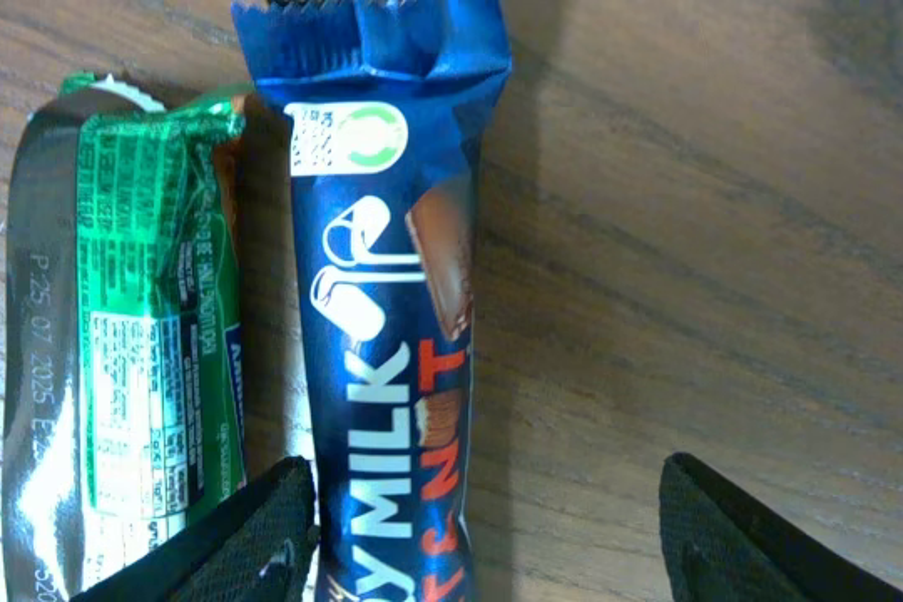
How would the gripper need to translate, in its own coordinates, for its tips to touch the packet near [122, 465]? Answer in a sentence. Head 2.2 in to the left, 0.5 in up and 0.2 in back.
